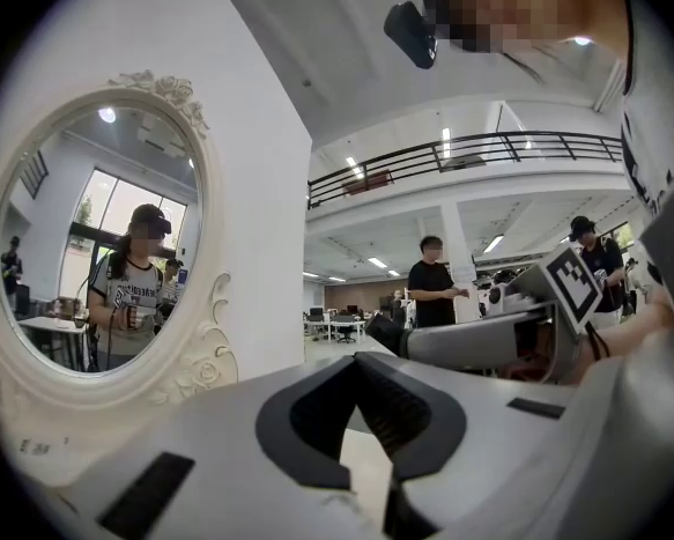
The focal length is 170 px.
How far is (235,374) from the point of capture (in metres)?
0.356

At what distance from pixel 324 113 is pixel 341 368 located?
3.639 meters

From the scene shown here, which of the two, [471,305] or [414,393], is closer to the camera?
[414,393]

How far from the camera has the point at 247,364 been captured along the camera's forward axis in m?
0.419

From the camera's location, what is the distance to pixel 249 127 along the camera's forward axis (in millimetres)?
477

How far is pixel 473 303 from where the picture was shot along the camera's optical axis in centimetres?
165.7

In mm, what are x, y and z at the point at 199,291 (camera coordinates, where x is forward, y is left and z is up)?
(316, 293, -46)

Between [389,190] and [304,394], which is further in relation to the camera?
[389,190]

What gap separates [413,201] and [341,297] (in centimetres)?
303.0

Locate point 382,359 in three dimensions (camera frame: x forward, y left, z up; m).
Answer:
(0.093, -0.026, -0.052)

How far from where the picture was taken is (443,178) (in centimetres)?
190.5

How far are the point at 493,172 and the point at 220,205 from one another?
2864mm

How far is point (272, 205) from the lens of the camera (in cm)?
58.4

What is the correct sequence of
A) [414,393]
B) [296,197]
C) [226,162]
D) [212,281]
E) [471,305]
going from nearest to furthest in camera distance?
[414,393]
[212,281]
[226,162]
[296,197]
[471,305]

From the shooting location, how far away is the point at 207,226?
341 mm

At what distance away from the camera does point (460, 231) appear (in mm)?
1850

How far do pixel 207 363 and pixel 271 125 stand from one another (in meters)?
0.841

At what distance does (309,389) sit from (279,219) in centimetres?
62.9

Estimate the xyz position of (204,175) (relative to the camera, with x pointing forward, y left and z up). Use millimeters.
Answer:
(334, 321, 228)

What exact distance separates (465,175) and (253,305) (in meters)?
2.679

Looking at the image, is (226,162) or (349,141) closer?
(226,162)

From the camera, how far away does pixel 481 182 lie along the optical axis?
1.746 meters

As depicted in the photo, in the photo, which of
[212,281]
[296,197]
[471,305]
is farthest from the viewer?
[471,305]
